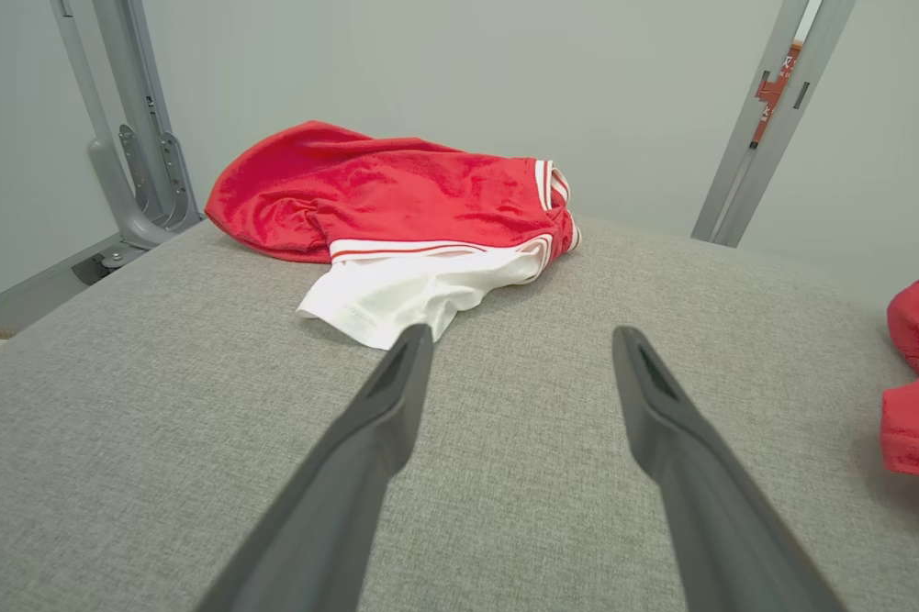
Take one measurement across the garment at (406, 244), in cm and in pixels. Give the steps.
Physical size ≈ 24.7 cm
Opposite edges: (205, 211), (544, 267)
Apparent size = sqrt((544 - 205)^2 + (267 - 211)^2) = 344 px
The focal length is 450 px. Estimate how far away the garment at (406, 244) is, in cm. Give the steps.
Distance from the camera = focal length * physical size / apparent size = 450 * 24.7 / 344 = 32.3 cm
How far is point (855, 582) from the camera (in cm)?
18.1
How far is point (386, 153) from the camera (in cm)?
38.9
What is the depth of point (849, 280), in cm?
41.4
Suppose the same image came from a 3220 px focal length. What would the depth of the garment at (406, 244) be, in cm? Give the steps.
Distance from the camera = focal length * physical size / apparent size = 3220 * 24.7 / 344 = 231.2 cm
